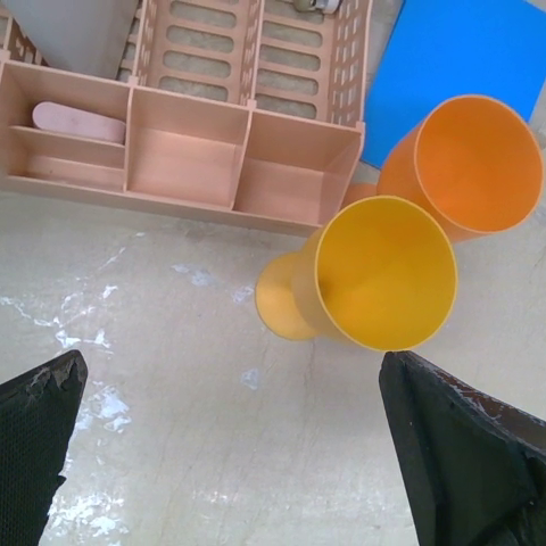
How far into the scene is the peach slotted organizer at pixel x=206, y=148, counting from the camera in meters? Just the number.
0.390
Need the left-right offset of the peach slotted organizer at pixel x=206, y=148 wrt the fingertips. (in meters)
left by 0.042
